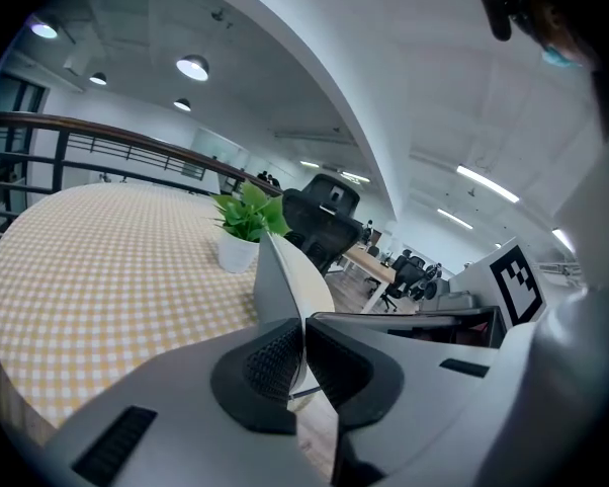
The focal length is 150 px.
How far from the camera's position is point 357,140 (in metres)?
1.825

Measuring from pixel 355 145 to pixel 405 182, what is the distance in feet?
5.910

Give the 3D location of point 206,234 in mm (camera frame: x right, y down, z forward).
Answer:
(-305, -28, 429)

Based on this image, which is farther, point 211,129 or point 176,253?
point 211,129

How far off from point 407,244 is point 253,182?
5.284 metres

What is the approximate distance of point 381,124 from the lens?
1770 mm

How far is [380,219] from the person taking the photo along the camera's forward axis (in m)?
5.011

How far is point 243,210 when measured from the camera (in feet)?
1.027

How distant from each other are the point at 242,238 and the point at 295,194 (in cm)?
55.1

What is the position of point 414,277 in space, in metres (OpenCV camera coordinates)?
(1.928, 0.604, 2.332)

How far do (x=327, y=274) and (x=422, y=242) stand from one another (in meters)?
3.905

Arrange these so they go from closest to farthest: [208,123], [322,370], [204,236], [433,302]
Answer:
[322,370], [433,302], [204,236], [208,123]

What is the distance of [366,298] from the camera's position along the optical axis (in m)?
2.619

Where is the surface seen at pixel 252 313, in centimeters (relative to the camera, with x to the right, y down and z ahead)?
(-9.6, 13.0, 26.1)

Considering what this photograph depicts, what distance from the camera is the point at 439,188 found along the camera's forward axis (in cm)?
352.2

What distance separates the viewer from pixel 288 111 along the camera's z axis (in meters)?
3.427

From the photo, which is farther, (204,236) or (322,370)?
(204,236)

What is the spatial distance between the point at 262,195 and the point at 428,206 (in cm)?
611.7

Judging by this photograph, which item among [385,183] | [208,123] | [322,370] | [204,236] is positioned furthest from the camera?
[208,123]

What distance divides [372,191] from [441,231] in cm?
273.1

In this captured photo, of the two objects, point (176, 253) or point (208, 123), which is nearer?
point (176, 253)

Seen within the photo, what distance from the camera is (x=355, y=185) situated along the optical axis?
552.1 cm

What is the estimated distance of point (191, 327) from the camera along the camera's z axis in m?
0.172
